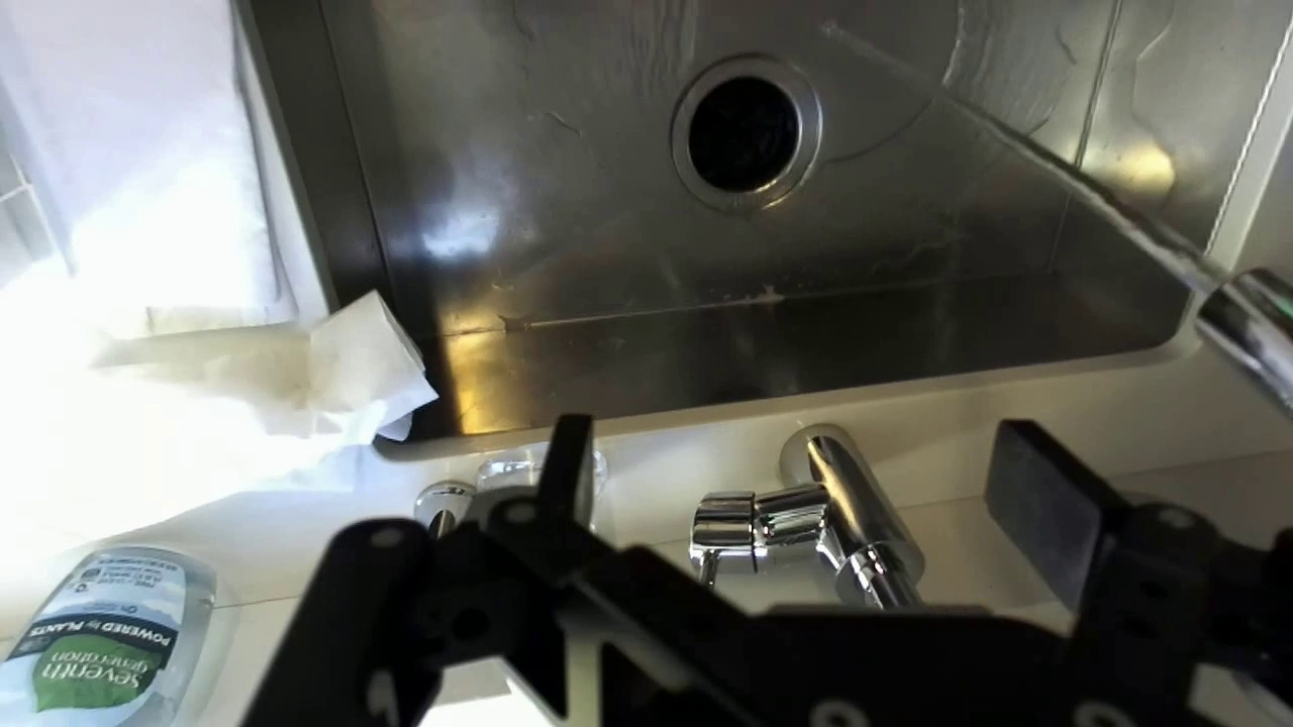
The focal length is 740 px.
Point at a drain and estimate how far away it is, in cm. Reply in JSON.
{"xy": [748, 119], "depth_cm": 56.1}
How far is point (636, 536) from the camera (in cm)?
51.8
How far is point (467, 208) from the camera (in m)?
0.56
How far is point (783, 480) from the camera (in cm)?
50.6
